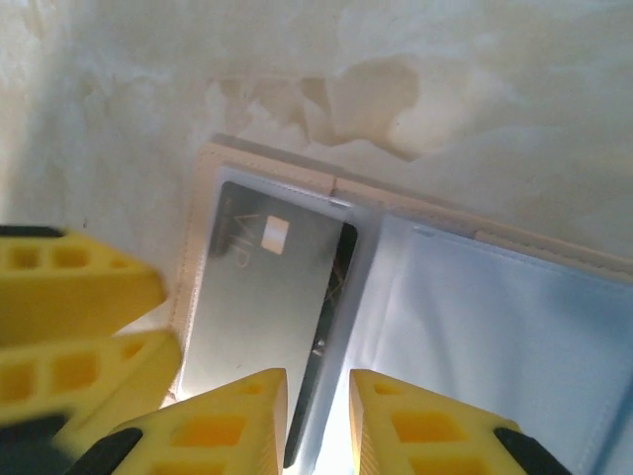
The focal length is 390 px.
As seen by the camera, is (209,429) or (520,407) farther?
(520,407)

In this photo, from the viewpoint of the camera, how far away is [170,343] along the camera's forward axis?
0.114 m

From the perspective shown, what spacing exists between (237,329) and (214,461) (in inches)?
3.60

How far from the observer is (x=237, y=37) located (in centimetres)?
14.0

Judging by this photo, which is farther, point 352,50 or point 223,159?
point 223,159

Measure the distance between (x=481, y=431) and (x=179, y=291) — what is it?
0.132 meters

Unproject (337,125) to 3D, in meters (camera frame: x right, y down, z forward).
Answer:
(0.007, -0.036, 0.121)

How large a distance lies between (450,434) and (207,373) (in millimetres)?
114

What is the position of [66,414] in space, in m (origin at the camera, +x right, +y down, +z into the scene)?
(-0.056, 0.039, 0.086)

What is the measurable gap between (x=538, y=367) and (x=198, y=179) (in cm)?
13.0

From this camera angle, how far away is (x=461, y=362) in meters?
0.105

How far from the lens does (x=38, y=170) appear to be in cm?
21.9

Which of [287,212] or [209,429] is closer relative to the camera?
[209,429]

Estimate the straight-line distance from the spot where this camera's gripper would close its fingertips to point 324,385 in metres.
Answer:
0.033

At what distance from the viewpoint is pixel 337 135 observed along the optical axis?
0.122m

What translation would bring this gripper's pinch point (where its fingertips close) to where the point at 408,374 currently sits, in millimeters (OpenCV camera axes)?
(26, 3, 19)

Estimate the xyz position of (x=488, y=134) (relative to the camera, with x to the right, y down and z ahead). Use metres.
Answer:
(0.044, -0.028, 0.100)

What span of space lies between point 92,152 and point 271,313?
0.422 ft

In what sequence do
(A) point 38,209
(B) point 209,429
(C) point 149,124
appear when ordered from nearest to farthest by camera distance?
(B) point 209,429
(C) point 149,124
(A) point 38,209

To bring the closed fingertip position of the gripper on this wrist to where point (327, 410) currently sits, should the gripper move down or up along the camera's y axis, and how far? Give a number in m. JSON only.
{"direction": "down", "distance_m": 0.019}

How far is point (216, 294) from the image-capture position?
0.153 m

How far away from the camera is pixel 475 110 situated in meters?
0.101

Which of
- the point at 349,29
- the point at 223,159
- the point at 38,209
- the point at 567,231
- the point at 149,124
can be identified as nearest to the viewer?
the point at 567,231

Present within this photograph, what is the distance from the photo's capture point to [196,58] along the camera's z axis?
0.495ft

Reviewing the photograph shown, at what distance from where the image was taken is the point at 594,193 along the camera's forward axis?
0.089 m

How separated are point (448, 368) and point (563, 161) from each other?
0.060 meters

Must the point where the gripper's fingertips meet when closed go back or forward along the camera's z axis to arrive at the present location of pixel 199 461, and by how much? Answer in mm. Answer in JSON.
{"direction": "back", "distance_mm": 36}
